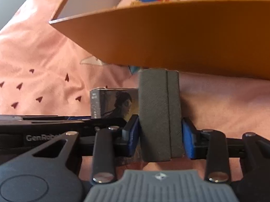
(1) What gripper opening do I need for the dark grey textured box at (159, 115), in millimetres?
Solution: 30 mm.
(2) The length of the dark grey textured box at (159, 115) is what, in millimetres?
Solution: 67 mm.
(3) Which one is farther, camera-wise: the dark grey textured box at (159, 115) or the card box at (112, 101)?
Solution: The card box.
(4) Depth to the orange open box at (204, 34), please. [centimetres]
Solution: 14.7 cm.
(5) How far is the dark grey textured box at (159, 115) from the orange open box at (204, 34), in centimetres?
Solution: 7.0 cm.
